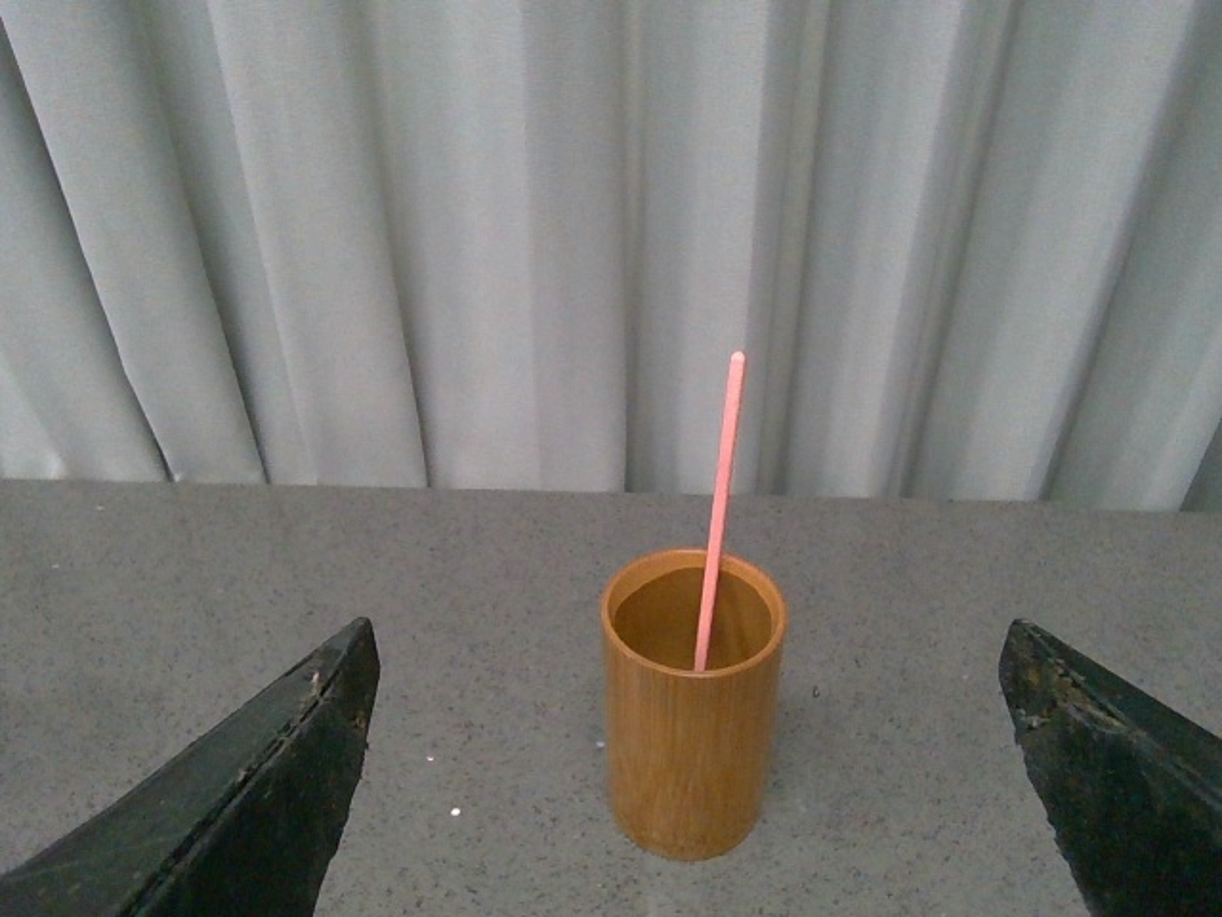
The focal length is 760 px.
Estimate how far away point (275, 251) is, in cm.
53.7
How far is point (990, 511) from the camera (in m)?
0.63
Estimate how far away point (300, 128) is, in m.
0.49
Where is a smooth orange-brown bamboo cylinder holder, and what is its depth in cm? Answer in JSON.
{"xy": [690, 736], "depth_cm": 31.7}
